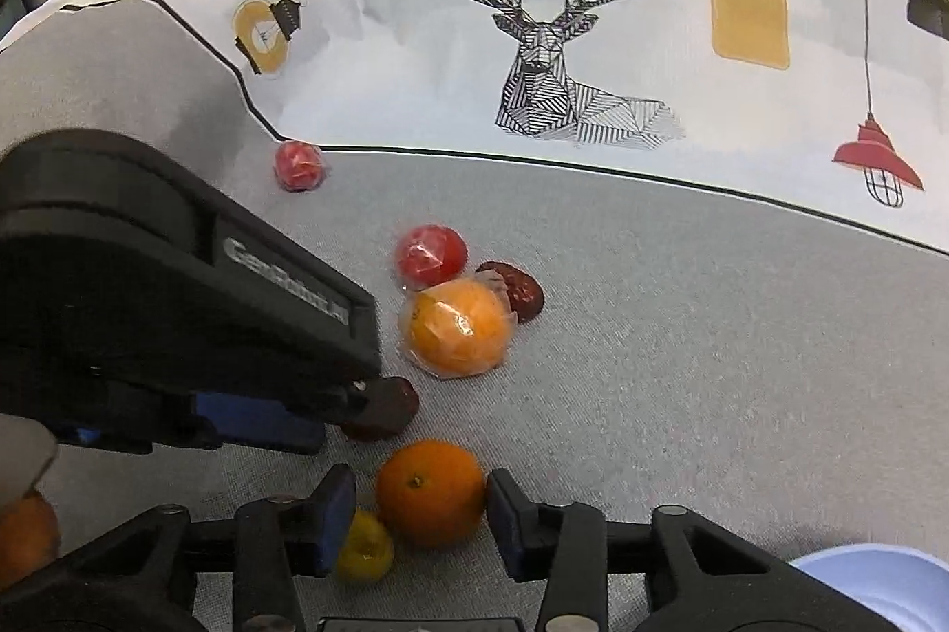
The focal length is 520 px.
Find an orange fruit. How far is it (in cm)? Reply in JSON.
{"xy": [431, 488], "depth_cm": 16.1}
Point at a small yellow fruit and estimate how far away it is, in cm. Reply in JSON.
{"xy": [366, 553], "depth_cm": 16.2}
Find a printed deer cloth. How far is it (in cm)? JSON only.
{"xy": [787, 51], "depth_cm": 24.4}
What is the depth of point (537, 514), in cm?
10.3
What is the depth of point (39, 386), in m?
0.084
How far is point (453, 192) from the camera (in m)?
0.287
